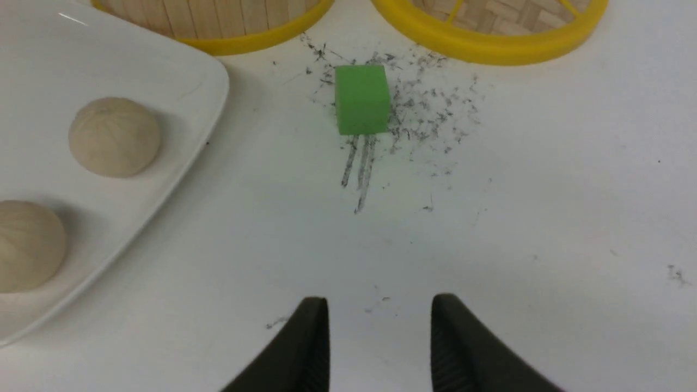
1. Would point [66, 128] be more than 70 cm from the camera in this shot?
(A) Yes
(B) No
B
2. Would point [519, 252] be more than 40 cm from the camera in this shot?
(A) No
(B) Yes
A
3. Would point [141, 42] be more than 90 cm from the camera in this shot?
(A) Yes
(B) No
B
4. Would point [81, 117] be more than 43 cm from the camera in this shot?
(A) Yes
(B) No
B
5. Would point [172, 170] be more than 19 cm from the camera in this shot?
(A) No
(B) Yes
B
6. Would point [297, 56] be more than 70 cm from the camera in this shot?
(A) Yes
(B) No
B
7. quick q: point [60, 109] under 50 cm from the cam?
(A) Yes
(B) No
A
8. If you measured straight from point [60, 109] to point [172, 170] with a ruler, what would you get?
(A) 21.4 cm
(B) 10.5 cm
B
